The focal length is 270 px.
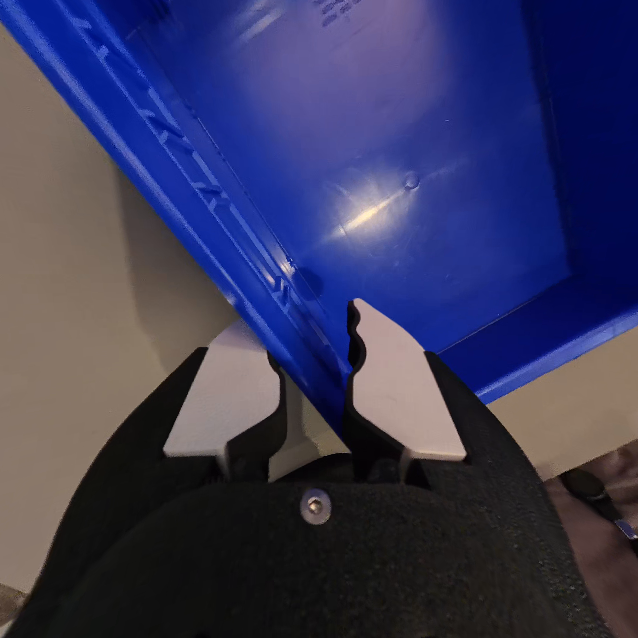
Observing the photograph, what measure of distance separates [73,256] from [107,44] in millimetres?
121

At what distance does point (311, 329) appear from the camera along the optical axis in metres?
0.141

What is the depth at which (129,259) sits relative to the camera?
0.168 metres

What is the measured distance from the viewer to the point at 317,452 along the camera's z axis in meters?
0.250

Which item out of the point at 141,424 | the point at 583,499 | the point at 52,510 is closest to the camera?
the point at 141,424

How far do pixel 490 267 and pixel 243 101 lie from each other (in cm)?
19.5

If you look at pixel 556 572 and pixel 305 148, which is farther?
pixel 305 148

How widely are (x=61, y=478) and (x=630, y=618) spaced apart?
484 mm

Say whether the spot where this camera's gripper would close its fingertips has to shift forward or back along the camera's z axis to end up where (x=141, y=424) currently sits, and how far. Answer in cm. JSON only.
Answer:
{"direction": "back", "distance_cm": 7.7}

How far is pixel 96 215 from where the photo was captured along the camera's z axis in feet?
0.515

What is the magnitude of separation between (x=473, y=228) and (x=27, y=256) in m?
0.285

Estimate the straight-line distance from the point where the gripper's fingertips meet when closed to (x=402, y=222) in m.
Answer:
0.089

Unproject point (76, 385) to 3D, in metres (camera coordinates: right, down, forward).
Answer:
(-0.176, 0.048, 0.194)

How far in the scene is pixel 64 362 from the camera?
0.187m

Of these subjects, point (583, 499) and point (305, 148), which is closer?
point (305, 148)

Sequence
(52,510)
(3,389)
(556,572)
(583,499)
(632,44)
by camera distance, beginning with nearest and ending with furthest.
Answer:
(556,572)
(632,44)
(3,389)
(52,510)
(583,499)

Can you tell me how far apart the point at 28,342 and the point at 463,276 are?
306mm

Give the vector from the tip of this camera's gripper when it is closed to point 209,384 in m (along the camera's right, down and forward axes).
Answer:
(-0.031, 0.027, -0.065)

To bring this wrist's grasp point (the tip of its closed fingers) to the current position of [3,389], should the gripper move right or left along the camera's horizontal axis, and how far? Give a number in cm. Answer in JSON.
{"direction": "left", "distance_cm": 22.2}

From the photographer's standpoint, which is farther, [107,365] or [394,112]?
[107,365]

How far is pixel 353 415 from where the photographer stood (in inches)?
2.81

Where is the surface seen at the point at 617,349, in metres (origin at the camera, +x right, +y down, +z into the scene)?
(0.276, 0.028, 0.247)

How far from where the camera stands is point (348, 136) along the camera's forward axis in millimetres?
158

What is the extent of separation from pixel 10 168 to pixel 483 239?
28.8 cm

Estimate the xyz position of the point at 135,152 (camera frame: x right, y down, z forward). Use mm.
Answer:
(-49, -44, 71)

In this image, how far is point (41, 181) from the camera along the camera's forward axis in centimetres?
14.7

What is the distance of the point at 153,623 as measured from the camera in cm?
3.7
